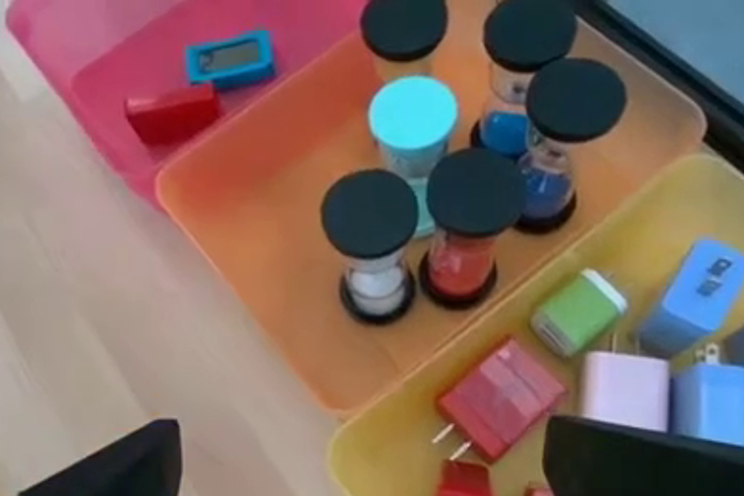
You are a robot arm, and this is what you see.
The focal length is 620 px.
[request] If the jaws kept going straight ahead, would they pass within 2 inches of the red block seen at (168, 115)?
Options: Yes | No
[reply] No
[request] How far are the fingers' ends from the teal block seen at (227, 56)?
Options: 16 inches | 10 inches
[reply] 16 inches
[request] I need the approach-axis distance from the fingertips to the red block seen at (168, 115).
Options: 98 inches | 51 inches | 14 inches | 27 inches
[reply] 14 inches
